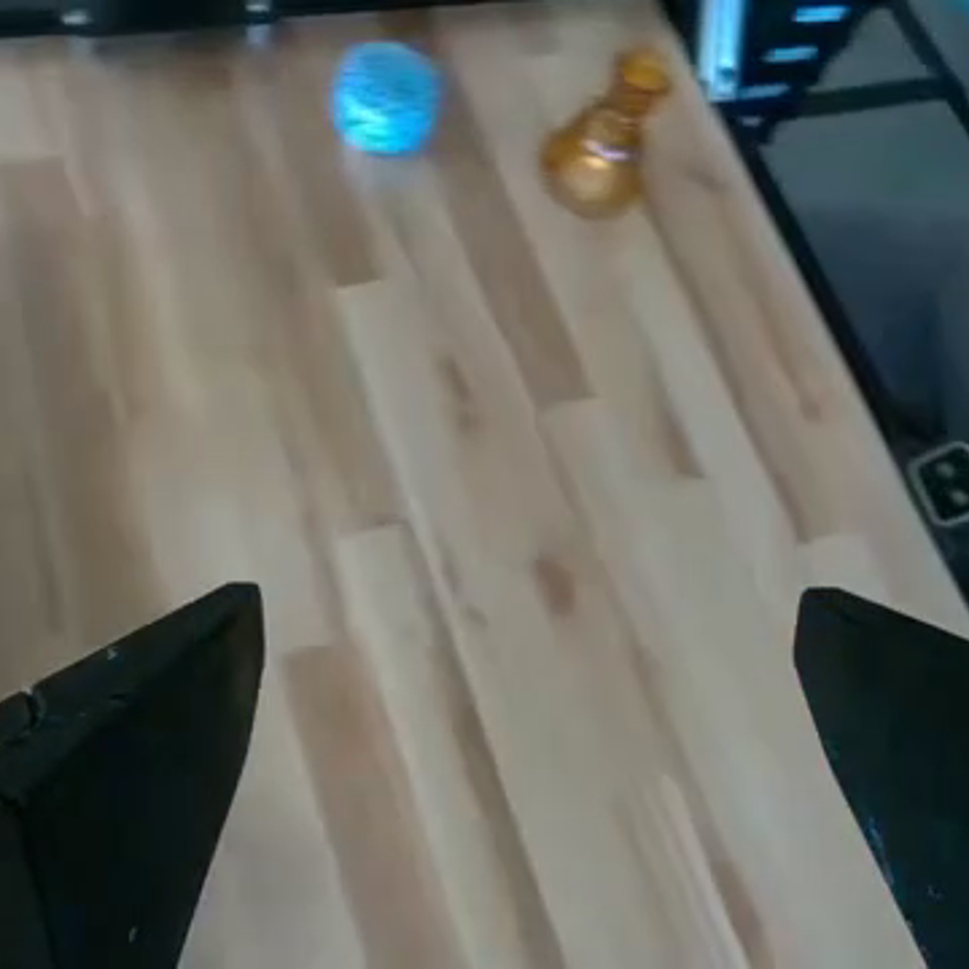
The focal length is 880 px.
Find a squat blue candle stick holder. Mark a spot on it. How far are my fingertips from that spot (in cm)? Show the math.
Where the fingertips would meet: pixel (539, 644), depth: about 11.0 cm
Squat blue candle stick holder: pixel (388, 79), depth: about 51.6 cm
Ahead = object depth - fingertip depth = 51.6 - 11.0 = 40.6 cm
Right of the fingertips: about -5.1 cm
Down from the fingertips: about -26.4 cm
Total distance = sqrt(ahead^2 + right^2 + down^2) = sqrt(40.6^2 + (-5.1)^2 + (-26.4)^2) = 48.7 cm
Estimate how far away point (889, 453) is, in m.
0.56
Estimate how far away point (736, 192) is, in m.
0.61
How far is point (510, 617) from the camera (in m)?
0.46
